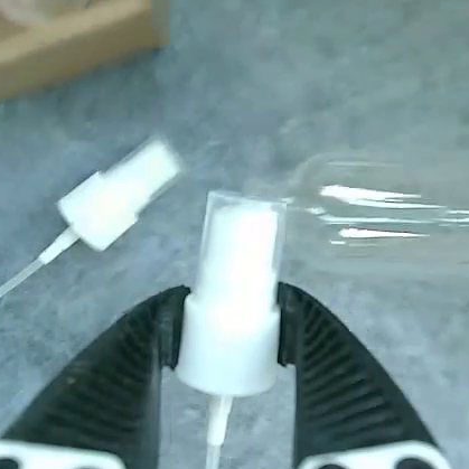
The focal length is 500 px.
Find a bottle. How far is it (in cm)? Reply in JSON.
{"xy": [439, 210], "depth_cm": 18.6}
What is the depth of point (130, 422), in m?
0.084
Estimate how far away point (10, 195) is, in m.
0.181
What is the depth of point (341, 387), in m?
0.091
